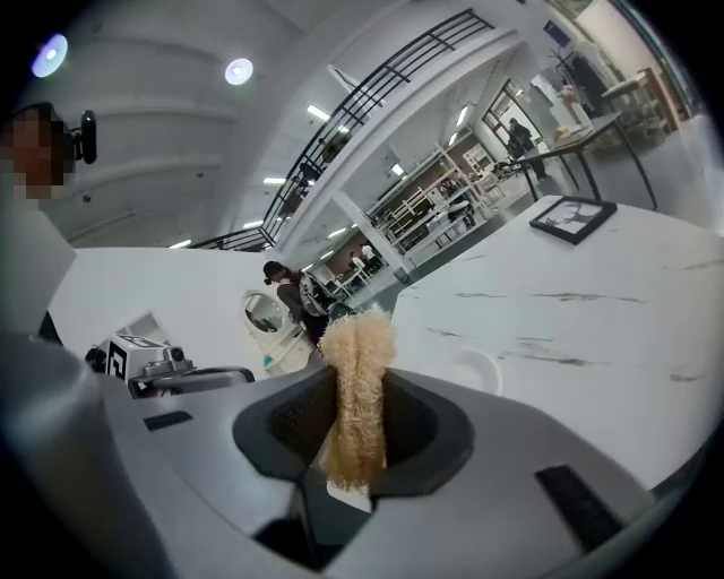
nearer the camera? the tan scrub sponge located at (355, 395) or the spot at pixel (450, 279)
tan scrub sponge located at (355, 395)

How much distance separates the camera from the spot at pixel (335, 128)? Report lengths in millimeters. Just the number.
3091

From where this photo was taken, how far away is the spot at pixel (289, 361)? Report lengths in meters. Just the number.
1.590

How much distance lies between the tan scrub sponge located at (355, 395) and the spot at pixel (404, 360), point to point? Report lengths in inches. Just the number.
12.8

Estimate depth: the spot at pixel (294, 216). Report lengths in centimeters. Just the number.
398.2

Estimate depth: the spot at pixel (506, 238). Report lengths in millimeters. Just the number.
426

